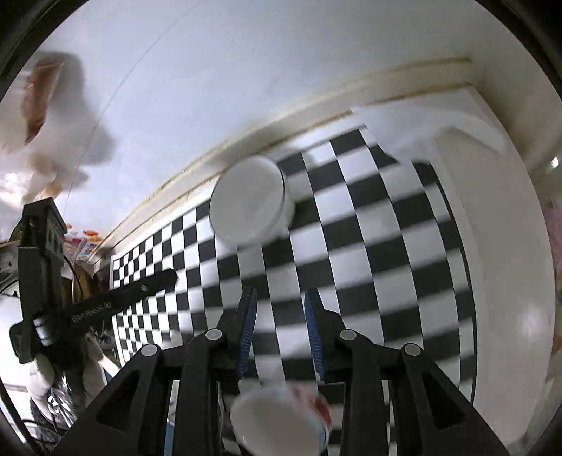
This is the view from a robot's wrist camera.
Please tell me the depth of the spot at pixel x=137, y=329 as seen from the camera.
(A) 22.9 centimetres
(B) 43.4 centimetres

(B) 43.4 centimetres

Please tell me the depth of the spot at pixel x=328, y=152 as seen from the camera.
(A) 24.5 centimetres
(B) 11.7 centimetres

(A) 24.5 centimetres

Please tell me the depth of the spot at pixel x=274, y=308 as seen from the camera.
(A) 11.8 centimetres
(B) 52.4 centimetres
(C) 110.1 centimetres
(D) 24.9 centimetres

(D) 24.9 centimetres

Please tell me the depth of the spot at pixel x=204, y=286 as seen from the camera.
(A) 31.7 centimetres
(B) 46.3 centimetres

(A) 31.7 centimetres

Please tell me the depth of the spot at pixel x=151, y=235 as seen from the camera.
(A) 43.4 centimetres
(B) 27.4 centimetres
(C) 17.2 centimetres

(A) 43.4 centimetres

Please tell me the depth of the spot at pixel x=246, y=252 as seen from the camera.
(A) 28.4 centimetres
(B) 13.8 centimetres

(A) 28.4 centimetres

